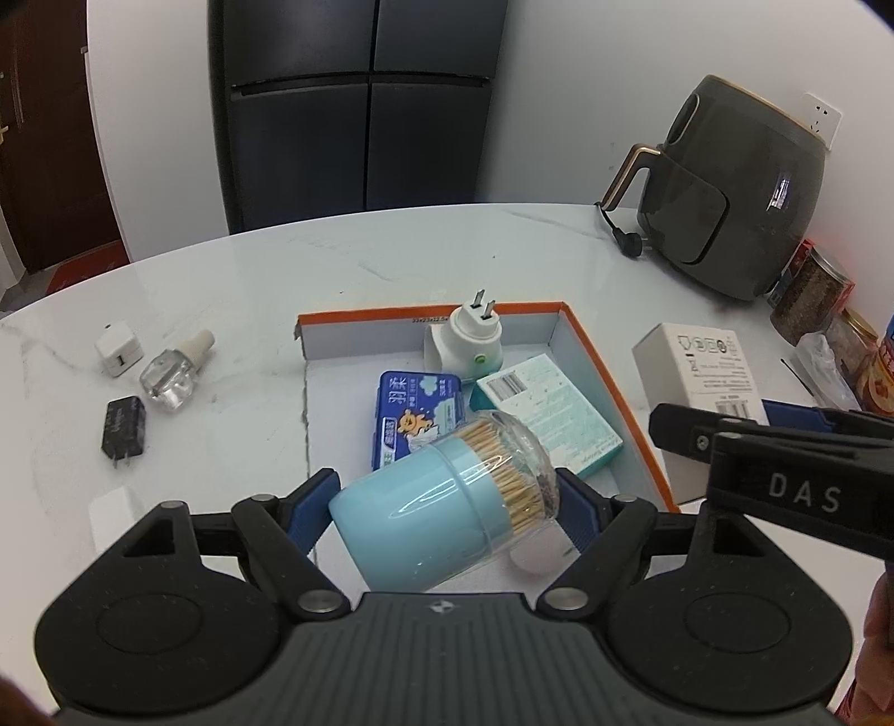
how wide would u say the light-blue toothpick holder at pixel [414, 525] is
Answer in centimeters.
4.1cm
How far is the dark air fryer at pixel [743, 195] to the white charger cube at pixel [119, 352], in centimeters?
70.8cm
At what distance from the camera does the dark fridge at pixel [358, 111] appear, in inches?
39.8in
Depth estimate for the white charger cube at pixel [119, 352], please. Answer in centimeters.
28.9cm
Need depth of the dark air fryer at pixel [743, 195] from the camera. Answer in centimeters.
39.0cm
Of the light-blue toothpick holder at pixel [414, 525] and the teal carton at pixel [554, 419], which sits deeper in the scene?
The teal carton
